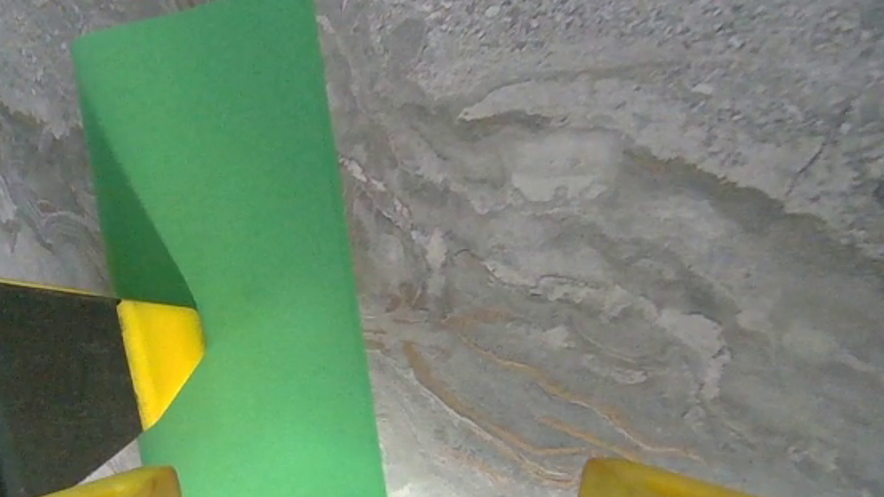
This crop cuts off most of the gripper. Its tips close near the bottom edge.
Operator: Looking at this frame, how far are the fingertips from the green sheet at (207, 115)?
Robot: 14.5 centimeters
